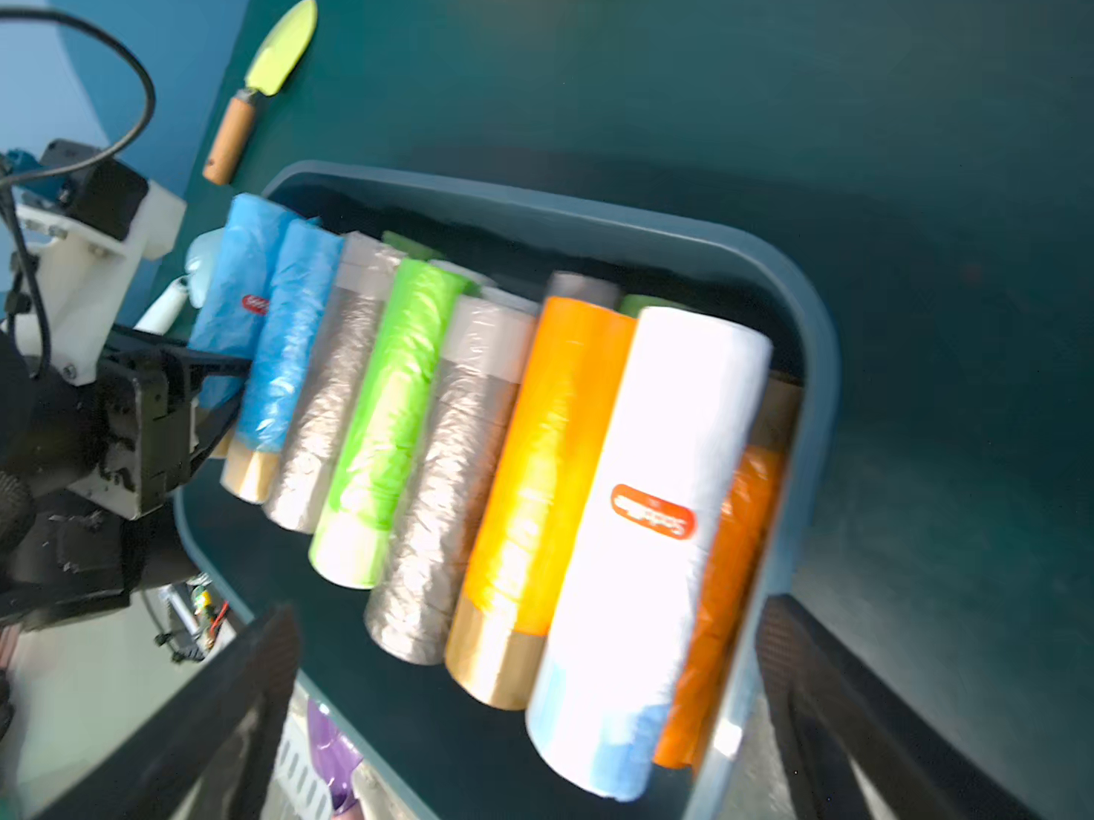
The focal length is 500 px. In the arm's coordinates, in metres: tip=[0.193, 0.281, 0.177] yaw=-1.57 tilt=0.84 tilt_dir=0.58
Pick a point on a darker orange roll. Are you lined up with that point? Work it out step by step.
Darker orange roll: at (725, 590)
Going straight down, the gripper lands at: (647, 578)
Offset right in the picture ≈ 0.018 m
Offset up in the picture ≈ -0.007 m
Picture right, in the arm's axes = (cos(yaw), sin(yaw)) = (cos(-1.57), sin(-1.57)) = (0.001, -1.000)
Picture up, in the arm's axes = (-sin(yaw), cos(yaw)) = (1.000, 0.001)
Move = offset right × picture right + offset up × picture up = 0.018 × (0.001, -1.000) + (-0.007) × (1.000, 0.001) = (-0.007, -0.018) m
Goal = tip + move = (0.193, 0.281) + (-0.007, -0.018) = (0.186, 0.263) m
Distance to move = √((-0.007)² + (-0.018)²) = 0.019 m
Lined up (within 0.02 m)? 0.019 < 0.02, so yes
